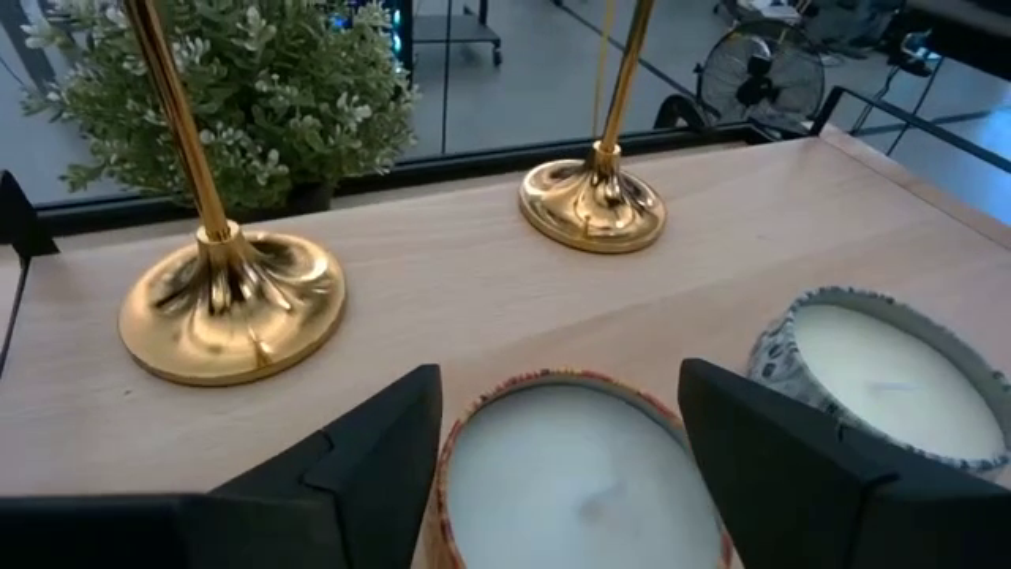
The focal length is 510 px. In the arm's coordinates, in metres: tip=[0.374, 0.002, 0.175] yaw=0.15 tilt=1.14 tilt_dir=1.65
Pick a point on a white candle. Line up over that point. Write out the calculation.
White candle: at (583, 481)
Where the gripper would land: (547, 405)
Error right in the picture ≈ 0.008 m
Error up in the picture ≈ -0.015 m
Picture right, in the arm's axes = (cos(yaw), sin(yaw)) = (cos(0.15), sin(0.15)) = (0.989, 0.149)
Picture up, in the arm's axes = (-sin(yaw), cos(yaw)) = (-0.149, 0.989)
Move = error right × picture right + error up × picture up = 0.008 × (0.989, 0.149) + (-0.015) × (-0.149, 0.989) = (0.010, -0.014) m
Target = tip + move = (0.374, 0.002) + (0.010, -0.014) = (0.384, -0.012) m
Distance to move = √(0.010² + (-0.014)²) = 0.017 m
Lined up before the move (within 0.02 m)? 0.017 < 0.02, so yes
